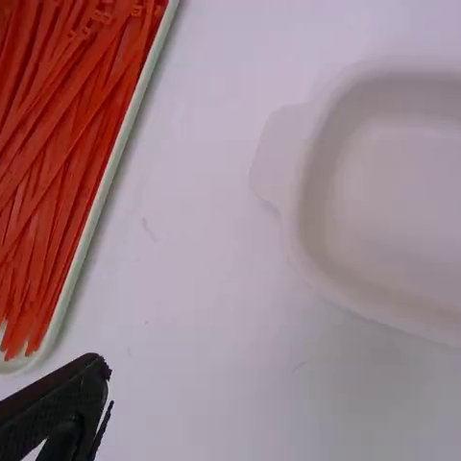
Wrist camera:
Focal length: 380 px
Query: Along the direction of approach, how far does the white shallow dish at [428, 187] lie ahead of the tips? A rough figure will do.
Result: 0.15 meters from the fingertips.
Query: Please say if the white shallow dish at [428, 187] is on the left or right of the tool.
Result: For the white shallow dish at [428, 187], it's right.
